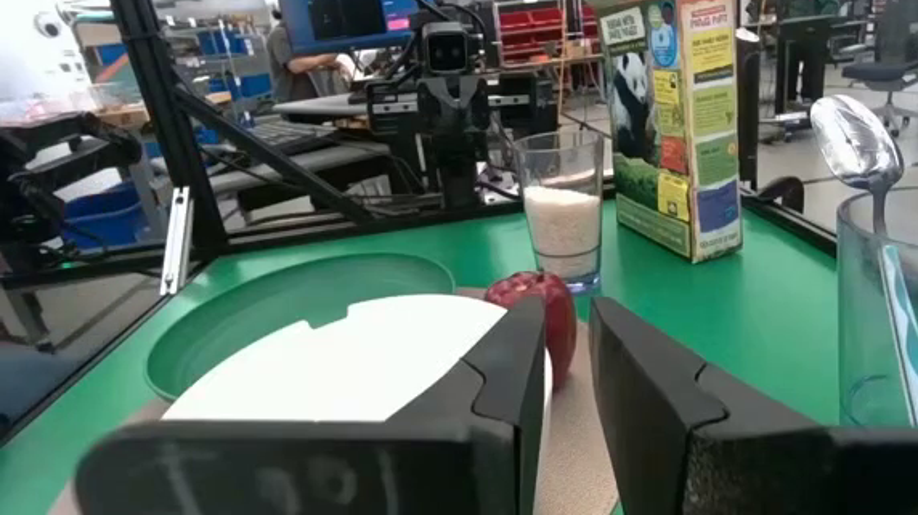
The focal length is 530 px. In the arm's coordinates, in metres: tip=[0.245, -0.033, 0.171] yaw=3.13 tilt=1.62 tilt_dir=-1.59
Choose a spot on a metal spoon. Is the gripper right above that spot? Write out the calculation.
Metal spoon: pixel (851, 137)
Spot straight below the gripper: below the picture
Error right in the picture ≈ 0.165 m
Error up in the picture ≈ 0.177 m
Picture right, in the arm's axes = (cos(yaw), sin(yaw)) = (cos(3.13), sin(3.13)) = (-1.000, 0.012)
Picture up, in the arm's axes = (-sin(yaw), cos(yaw)) = (-0.012, -1.000)
Move = error right * picture right + error up * picture up = 0.165 * (-1.000, 0.012) + 0.177 * (-0.012, -1.000) = (-0.167, -0.175) m
Goal = tip + move = (0.245, -0.033) + (-0.167, -0.175) = (0.078, -0.208) m
Length of the move = sqrt((-0.167)^2 + (-0.175)^2) = 0.242 m
Lined up (within 0.02 m)? 0.242 >= 0.02, so no
